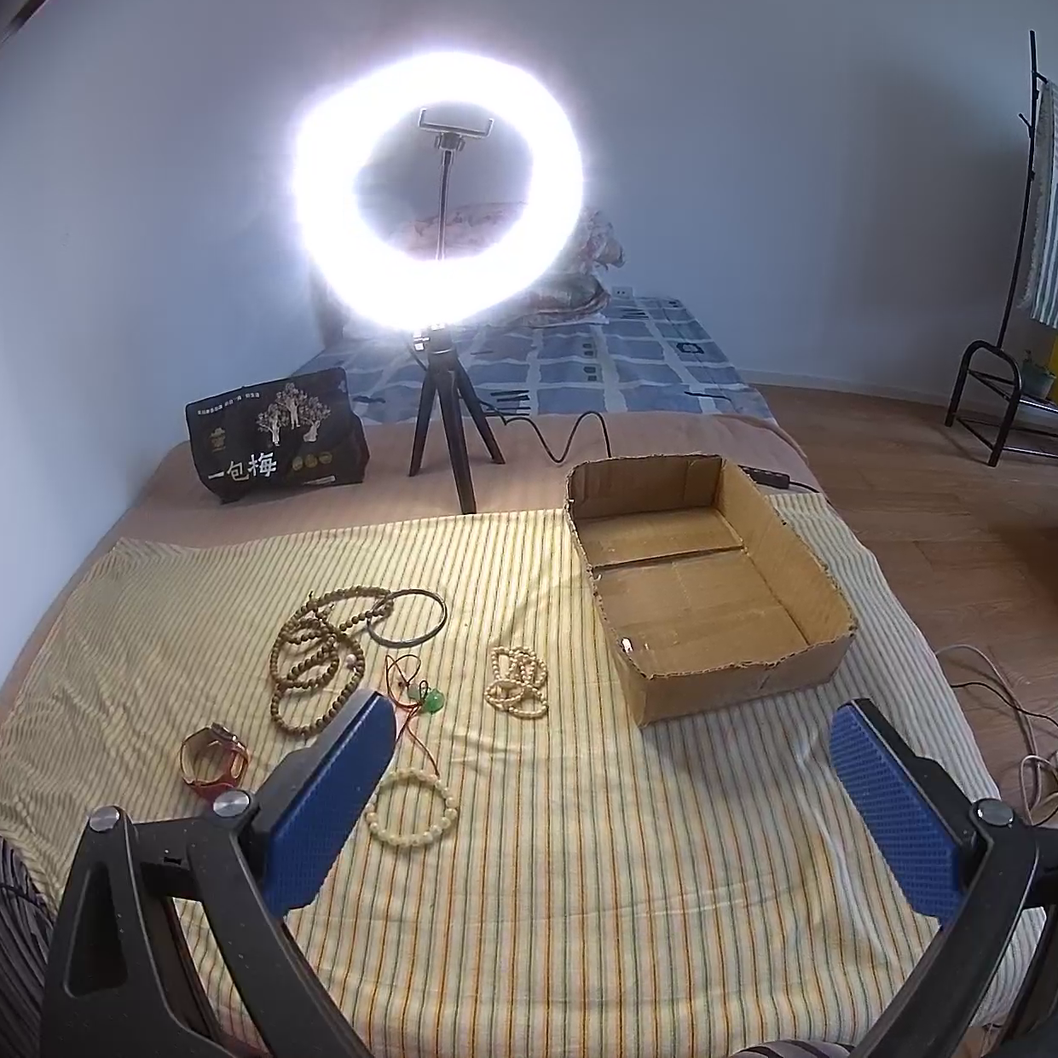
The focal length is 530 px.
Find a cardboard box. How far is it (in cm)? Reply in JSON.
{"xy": [714, 605], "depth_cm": 43.6}
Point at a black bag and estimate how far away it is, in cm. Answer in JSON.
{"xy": [288, 432], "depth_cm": 53.7}
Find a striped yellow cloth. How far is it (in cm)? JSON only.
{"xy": [686, 887], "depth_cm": 25.3}
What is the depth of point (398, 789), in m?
0.29
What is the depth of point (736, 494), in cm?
50.9
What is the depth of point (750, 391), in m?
0.91
